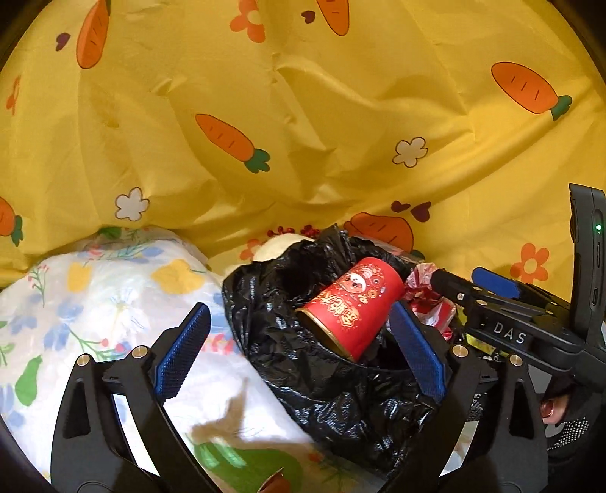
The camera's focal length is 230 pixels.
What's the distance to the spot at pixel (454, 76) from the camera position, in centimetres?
23.1
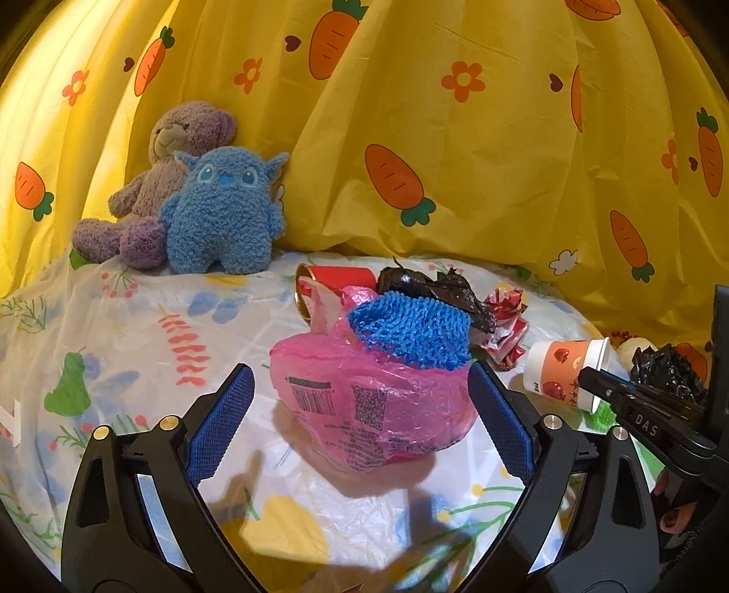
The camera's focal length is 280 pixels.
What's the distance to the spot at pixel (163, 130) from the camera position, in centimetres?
35.7
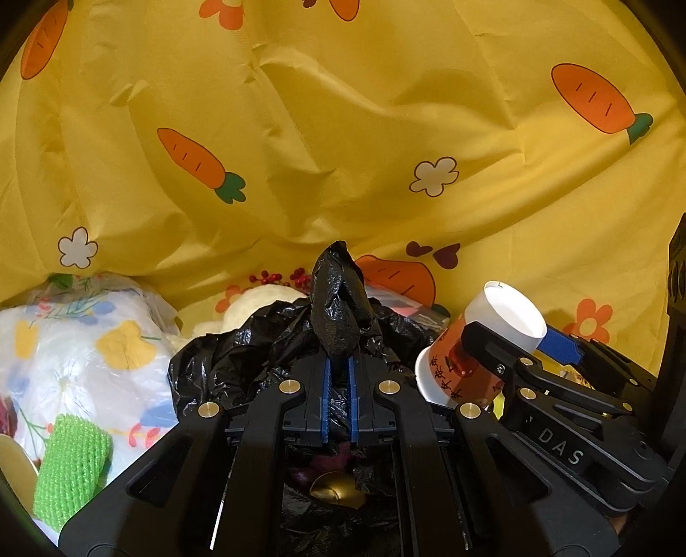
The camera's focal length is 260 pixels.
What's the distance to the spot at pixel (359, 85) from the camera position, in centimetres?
23.8
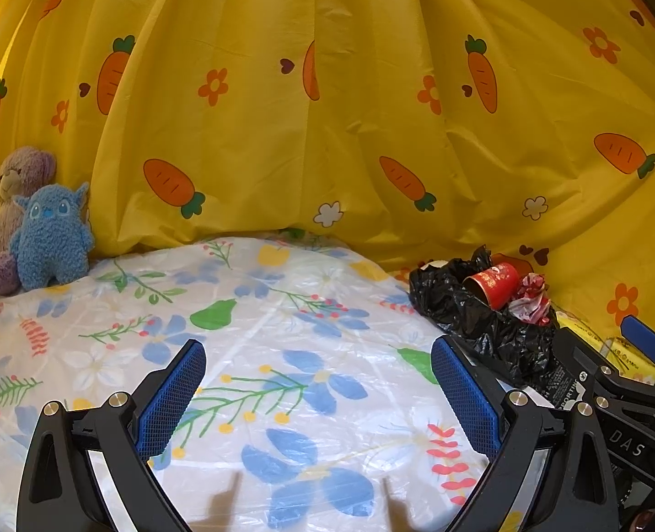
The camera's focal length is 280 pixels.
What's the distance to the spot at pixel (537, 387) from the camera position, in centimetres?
27.3
